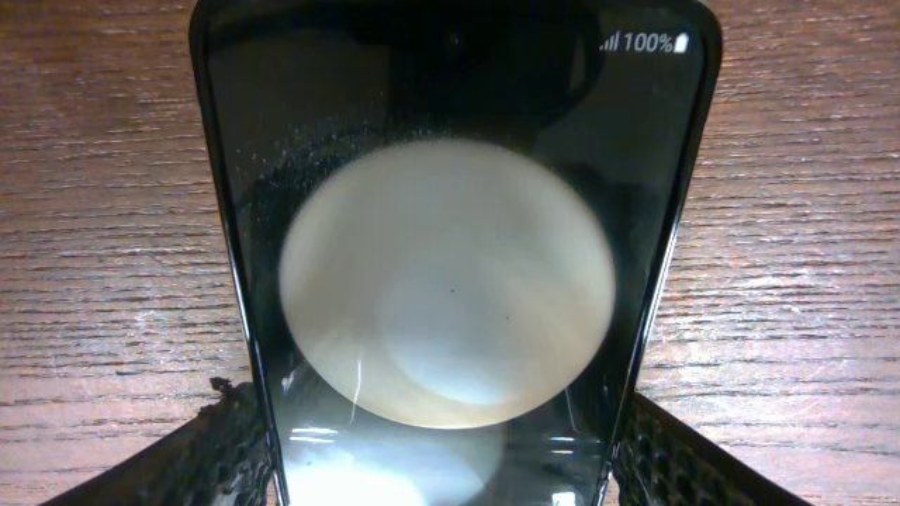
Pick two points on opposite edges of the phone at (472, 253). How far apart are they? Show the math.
Physical size ≈ 7.3 cm
Edge pixels: (229, 253), (670, 253)
Size in pixels = 670 - 229 = 441 px
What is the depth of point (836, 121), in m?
0.072
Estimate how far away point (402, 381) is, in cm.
8.2
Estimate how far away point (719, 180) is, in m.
0.077
